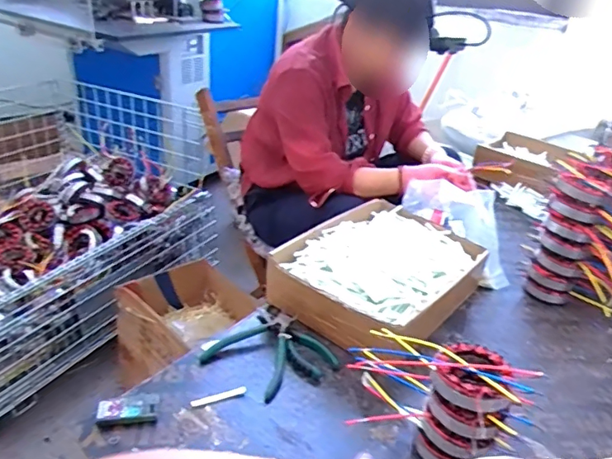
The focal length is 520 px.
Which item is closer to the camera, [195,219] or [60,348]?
[60,348]

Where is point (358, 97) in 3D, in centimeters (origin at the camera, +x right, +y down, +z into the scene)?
(12.7, -31.6, 123.1)

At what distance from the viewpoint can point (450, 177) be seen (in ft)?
3.573

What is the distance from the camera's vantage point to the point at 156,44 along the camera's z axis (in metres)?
1.896

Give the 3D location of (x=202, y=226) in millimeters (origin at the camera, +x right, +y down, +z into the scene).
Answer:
(-321, -9, 1626)

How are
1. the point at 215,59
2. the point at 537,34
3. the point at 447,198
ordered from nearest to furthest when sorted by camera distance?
the point at 447,198 → the point at 537,34 → the point at 215,59

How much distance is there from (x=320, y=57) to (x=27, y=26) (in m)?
1.314

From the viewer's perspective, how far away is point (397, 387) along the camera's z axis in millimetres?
693

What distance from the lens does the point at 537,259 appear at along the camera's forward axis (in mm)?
890

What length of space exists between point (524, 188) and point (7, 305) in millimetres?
1240

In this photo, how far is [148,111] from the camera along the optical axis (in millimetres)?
1616

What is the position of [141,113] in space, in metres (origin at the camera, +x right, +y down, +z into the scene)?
(-0.503, -0.356, 1.609)

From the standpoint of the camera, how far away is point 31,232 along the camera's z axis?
4.769 ft

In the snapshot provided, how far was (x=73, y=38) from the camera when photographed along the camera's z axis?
1714 mm

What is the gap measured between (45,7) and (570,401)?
8.249 feet

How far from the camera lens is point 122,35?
172.4 centimetres

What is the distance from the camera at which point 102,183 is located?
5.137ft

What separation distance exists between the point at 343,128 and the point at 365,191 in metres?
0.209

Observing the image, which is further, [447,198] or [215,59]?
[215,59]

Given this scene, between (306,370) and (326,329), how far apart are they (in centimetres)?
8.1

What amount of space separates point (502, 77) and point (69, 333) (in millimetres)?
1771

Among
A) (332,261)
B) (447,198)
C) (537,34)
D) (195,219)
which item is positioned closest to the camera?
(332,261)

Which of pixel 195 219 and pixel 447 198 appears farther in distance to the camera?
pixel 195 219
